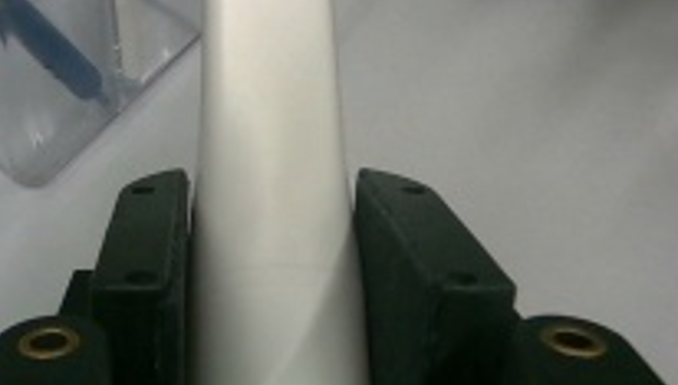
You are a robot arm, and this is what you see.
- From the camera's point of view, how much farther is the spot at (617, 41) than the spot at (469, 195) in cm?
= 4.6
- From where this photo was taken, how far away is the spot at (587, 64) in cm?
= 28.8
- Estimate the real-world distance between the blue pen located at (1, 8) and the spot at (617, 41). (Unit: cm)
= 22.7
